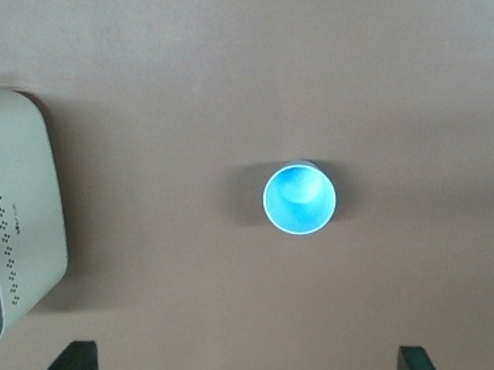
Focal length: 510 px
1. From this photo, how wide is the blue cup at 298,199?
around 0.083 metres
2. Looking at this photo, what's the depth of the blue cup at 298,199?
around 0.619 metres
